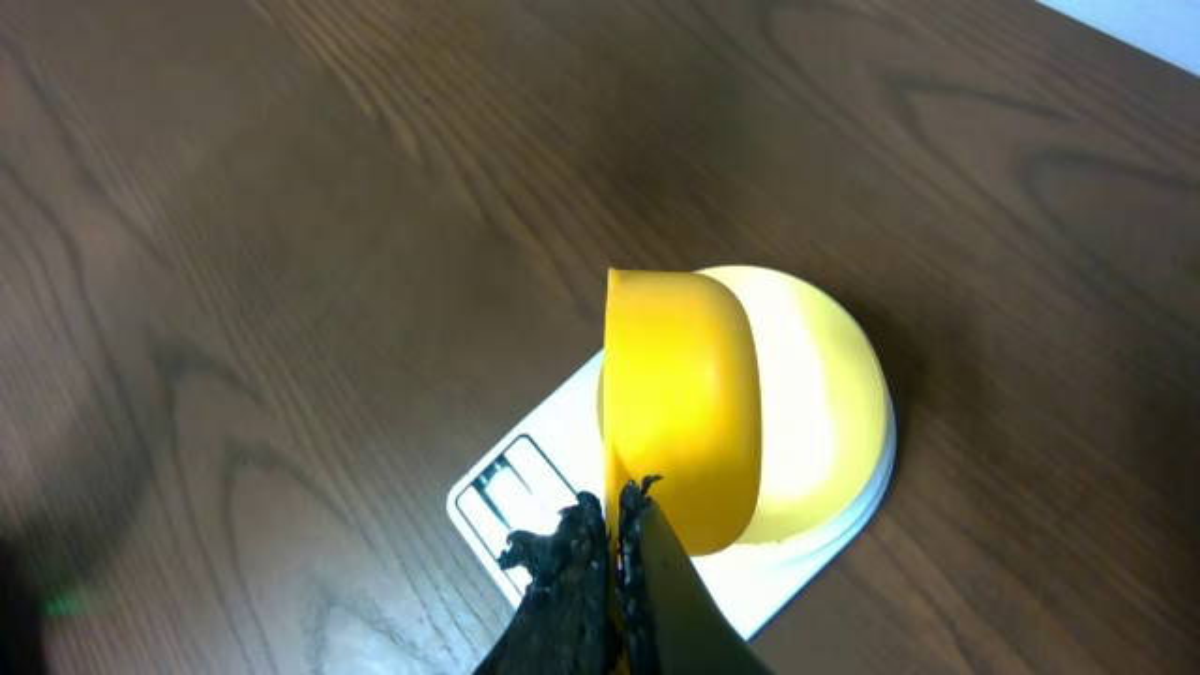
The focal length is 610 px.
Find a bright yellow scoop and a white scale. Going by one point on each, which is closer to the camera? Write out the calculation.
Bright yellow scoop: pixel (681, 422), depth ≈ 11.2 cm
White scale: pixel (544, 462), depth ≈ 32.2 cm
Comparison: 11.2 < 32.2
Closer: bright yellow scoop
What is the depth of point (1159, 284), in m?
0.32
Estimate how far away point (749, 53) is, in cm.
41.3
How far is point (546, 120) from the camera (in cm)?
42.5
